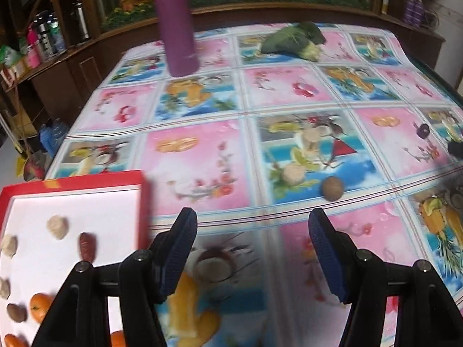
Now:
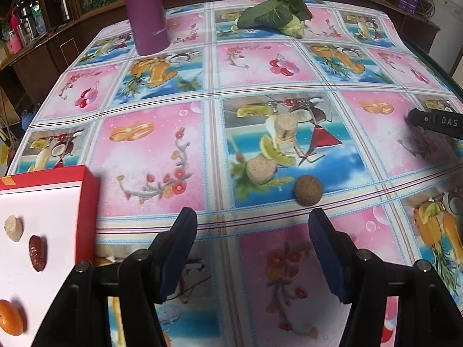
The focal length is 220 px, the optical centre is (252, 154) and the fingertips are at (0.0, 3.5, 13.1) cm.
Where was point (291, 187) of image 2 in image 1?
[319, 187]
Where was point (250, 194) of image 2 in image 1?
[286, 193]
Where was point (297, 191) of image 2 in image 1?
[324, 190]
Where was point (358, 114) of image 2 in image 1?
[369, 127]
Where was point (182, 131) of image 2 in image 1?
[224, 144]
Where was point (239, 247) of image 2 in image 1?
[280, 234]
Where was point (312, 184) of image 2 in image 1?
[336, 183]
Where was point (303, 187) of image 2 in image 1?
[328, 186]
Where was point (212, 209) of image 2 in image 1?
[256, 205]
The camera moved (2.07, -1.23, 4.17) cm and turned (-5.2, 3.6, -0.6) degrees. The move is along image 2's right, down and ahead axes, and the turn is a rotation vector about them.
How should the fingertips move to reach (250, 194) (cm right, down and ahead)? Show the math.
Match in image 1: (286, 193)
Lens distortion: small
With the camera's turn undone = (286, 193) rotated by (5.2, -3.6, 0.6) degrees = (271, 173)
Disparity in x = 271 - 250 = 21 px
Pixels from centre = 271 - 252 = 19 px
Depth = (focal length * move right - pixels from centre * move ahead) / disparity = (220 * 2.07 - 19 * 4.17) / 21 = (455.4 - 79.23) / 21 = 376.17 / 21 = 17.9 cm
Right of the camera = (x - centre x) * depth / focal length = (250 - 252) * 17.9 / 220 = -0.2 cm
Down from the camera = (y - centre y) * depth / focal length = (194 - 154) * 17.9 / 220 = 3.3 cm
From the fingertips = (right, down, depth) - fingertips = (-0.2, 3.3, 17.9) - (0.0, 3.5, 13.1) = (-0.2, -0.2, 4.8) cm
Between the fingers? no
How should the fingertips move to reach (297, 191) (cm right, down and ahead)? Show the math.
Match in image 1: (324, 190)
Lens distortion: small
With the camera's turn undone = (324, 190) rotated by (5.2, -3.6, 0.6) degrees = (308, 170)
Disparity in y = 170 - 191 = -21 px
Pixels from centre = 170 - 154 = 16 px
Depth = (focal length * move down - pixels from centre * move ahead) / disparity = (220 * (-1.23) - 16 * 4.17) / (-21) = (-270.6 - 66.72) / (-21) = -337.32 / (-21) = 16.1 cm
Right of the camera = (x - centre x) * depth / focal length = (297 - 252) * 16.1 / 220 = 3.3 cm
Down from the camera = (y - centre y) * depth / focal length = (191 - 154) * 16.1 / 220 = 2.7 cm
From the fingertips = (right, down, depth) - fingertips = (3.3, 2.7, 16.1) - (0.0, 3.5, 13.1) = (3.3, -0.8, 3.0) cm
Between the fingers? no
